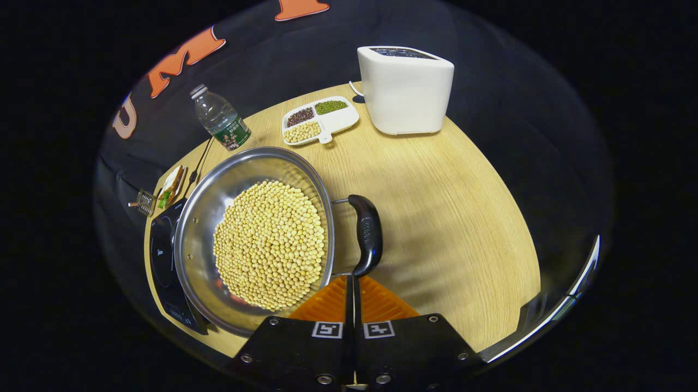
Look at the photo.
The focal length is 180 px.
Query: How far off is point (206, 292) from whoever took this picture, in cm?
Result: About 17.3 cm.
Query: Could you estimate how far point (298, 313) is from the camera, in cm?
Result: About 8.1 cm.
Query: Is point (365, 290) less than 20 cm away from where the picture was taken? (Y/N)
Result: Y.
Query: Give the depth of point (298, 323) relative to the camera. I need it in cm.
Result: About 6.4 cm.
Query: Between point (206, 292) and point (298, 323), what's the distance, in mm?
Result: About 221 mm.
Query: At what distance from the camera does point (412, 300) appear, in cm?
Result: About 14.3 cm.
